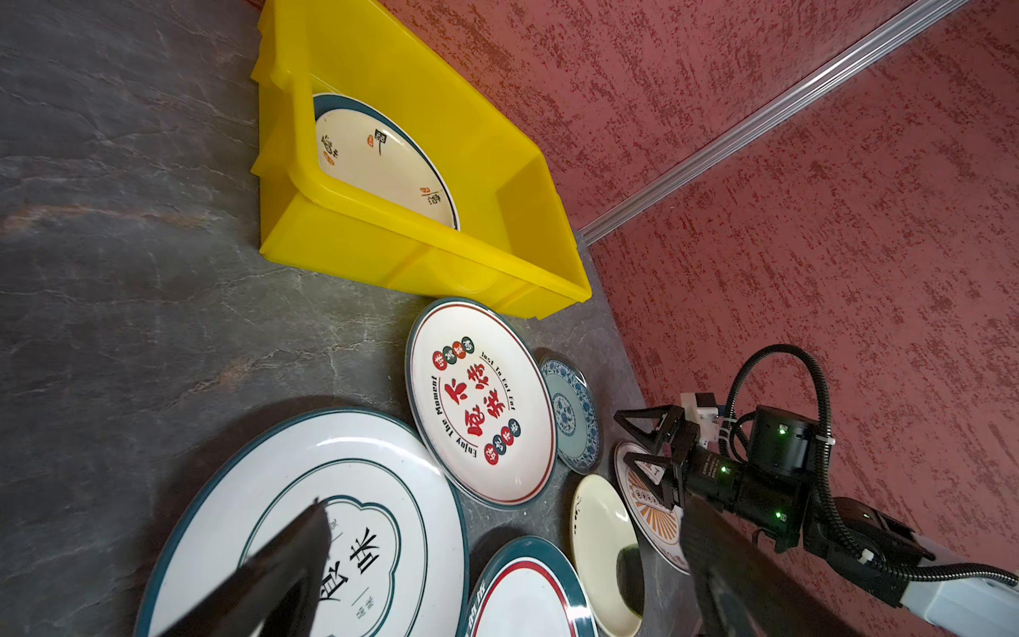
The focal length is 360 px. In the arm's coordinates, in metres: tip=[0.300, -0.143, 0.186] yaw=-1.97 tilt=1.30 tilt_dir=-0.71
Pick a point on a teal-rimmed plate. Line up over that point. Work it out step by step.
Teal-rimmed plate: at (528, 598)
Where the gripper would land: (249, 583)
Error right in the image ≈ 0.223 m
Error up in the image ≈ 0.003 m
Image right, in the arm's axes = (cos(yaw), sin(yaw)) = (cos(-1.97), sin(-1.97)) = (-0.389, -0.921)
Image up, in the arm's axes = (-sin(yaw), cos(yaw)) = (0.921, -0.389)
Move = error right × image right + error up × image up = 0.223 × (-0.389, -0.921) + 0.003 × (0.921, -0.389) = (-0.084, -0.207) m
New position = tip + move = (0.300, -0.143) + (-0.084, -0.207) = (0.216, -0.350) m
Distance to move = √((-0.084)² + (-0.207)²) = 0.223 m
Lined up to begin with (within 0.02 m)? 0.223 ≥ 0.02, so no
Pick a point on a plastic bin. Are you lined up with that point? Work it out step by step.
Plastic bin: at (334, 47)
Where the gripper would land: (249, 583)
Error right in the image ≈ -0.105 m (as if seen from straight overhead; perspective puts the point's pixel right of the landing spot)
Error up in the image ≈ 0.391 m
Image right, in the arm's axes = (cos(yaw), sin(yaw)) = (cos(-1.97), sin(-1.97)) = (-0.389, -0.921)
Image up, in the arm's axes = (-sin(yaw), cos(yaw)) = (0.921, -0.389)
Move = error right × image right + error up × image up = -0.105 × (-0.389, -0.921) + 0.391 × (0.921, -0.389) = (0.401, -0.055) m
New position = tip + move = (0.300, -0.143) + (0.401, -0.055) = (0.701, -0.198) m
Distance to move = √(0.401² + (-0.055)²) = 0.405 m
Lined up (within 0.02 m)? 0.405 ≥ 0.02, so no
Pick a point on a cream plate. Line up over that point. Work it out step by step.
Cream plate: at (475, 388)
Where the gripper would land: (249, 583)
Error right in the image ≈ 0.143 m
Error up in the image ≈ 0.162 m
Image right, in the arm's axes = (cos(yaw), sin(yaw)) = (cos(-1.97), sin(-1.97)) = (-0.389, -0.921)
Image up, in the arm's axes = (-sin(yaw), cos(yaw)) = (0.921, -0.389)
Move = error right × image right + error up × image up = 0.143 × (-0.389, -0.921) + 0.162 × (0.921, -0.389) = (0.094, -0.195) m
New position = tip + move = (0.300, -0.143) + (0.094, -0.195) = (0.394, -0.338) m
Distance to move = √(0.094² + (-0.195)²) = 0.216 m
Lined up to begin with (within 0.02 m)? 0.216 ≥ 0.02, so no
